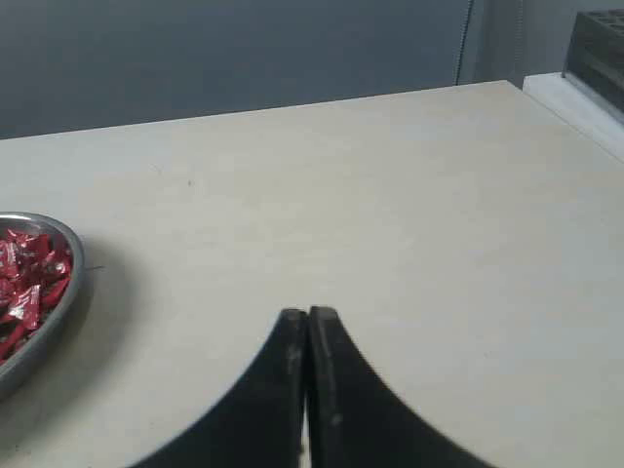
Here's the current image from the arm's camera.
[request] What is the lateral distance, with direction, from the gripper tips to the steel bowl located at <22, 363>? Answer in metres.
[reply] 0.17 metres to the left.
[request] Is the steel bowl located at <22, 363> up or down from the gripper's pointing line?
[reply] Down.
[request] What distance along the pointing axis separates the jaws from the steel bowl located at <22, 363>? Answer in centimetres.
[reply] 15 centimetres.
